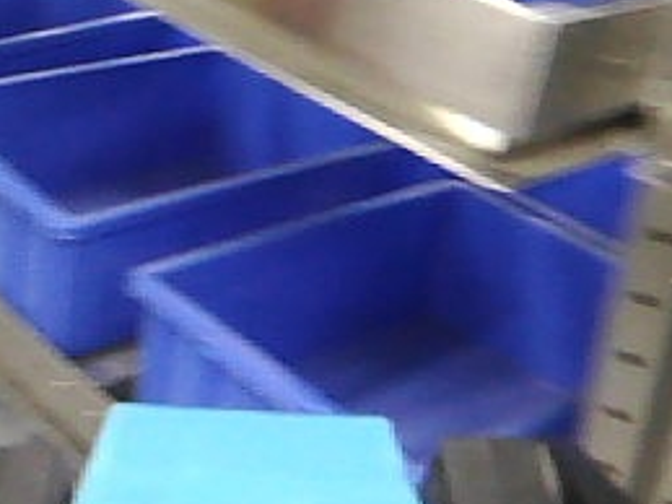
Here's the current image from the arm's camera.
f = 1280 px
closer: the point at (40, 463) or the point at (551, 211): point at (40, 463)
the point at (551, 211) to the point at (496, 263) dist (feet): 0.3
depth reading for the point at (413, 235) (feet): 4.7
